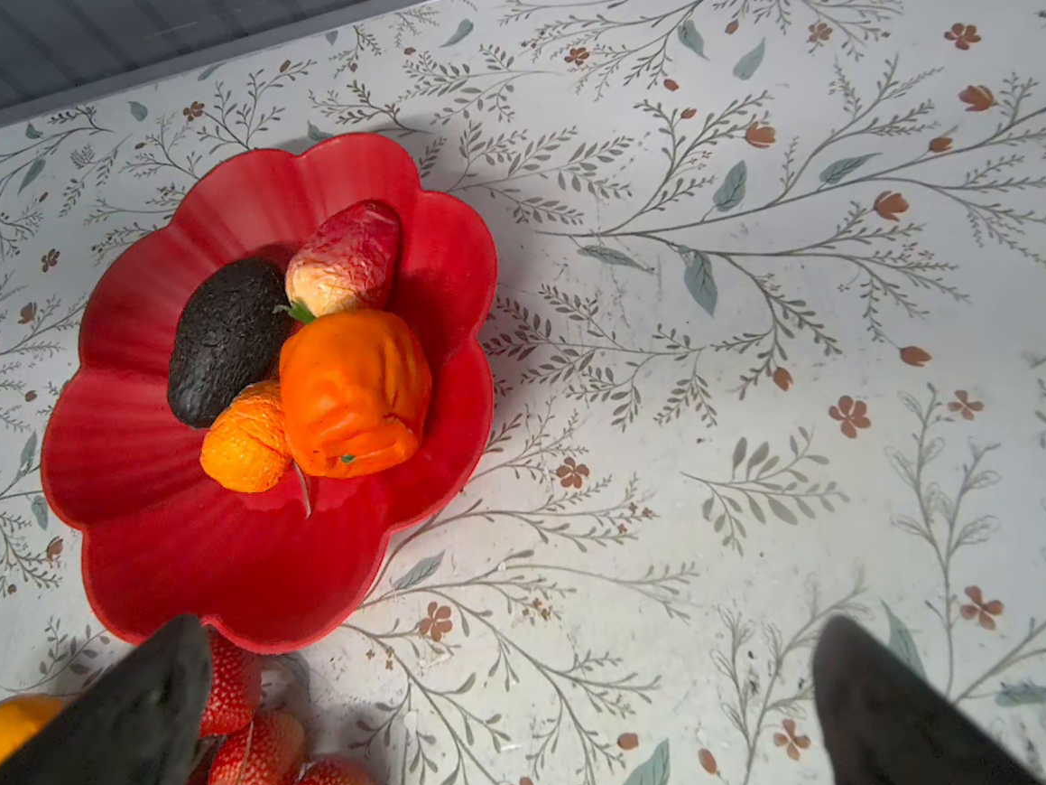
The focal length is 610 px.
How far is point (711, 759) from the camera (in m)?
0.238
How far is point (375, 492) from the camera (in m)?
0.306
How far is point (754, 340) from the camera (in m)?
0.295
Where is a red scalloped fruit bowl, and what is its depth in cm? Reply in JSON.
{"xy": [270, 572], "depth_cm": 29.0}
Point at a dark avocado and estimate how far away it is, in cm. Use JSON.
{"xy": [234, 327], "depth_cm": 32.6}
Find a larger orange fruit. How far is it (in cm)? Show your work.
Pixel: (355, 369)
Edge pixels: (344, 311), (369, 473)
Apparent size = sqrt((369 - 344)^2 + (473 - 311)^2) = 164 px
Real size ≈ 7.3 cm
Distance = focal length * real size / apparent size = 610 * 7.3 / 164 = 27.2 cm
